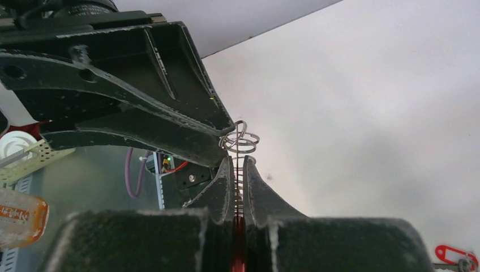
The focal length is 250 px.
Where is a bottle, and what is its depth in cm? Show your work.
Position in the image: (24, 208)
Opposite edges: (24, 194), (24, 246)
Apparent size = 246 - 194 = 52 px
True size ≈ 10.4 cm
Distance = focal length · true size / apparent size = 250 · 10.4 / 52 = 50.0 cm
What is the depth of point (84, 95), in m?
0.155
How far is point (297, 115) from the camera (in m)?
0.516
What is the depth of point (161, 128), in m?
0.166
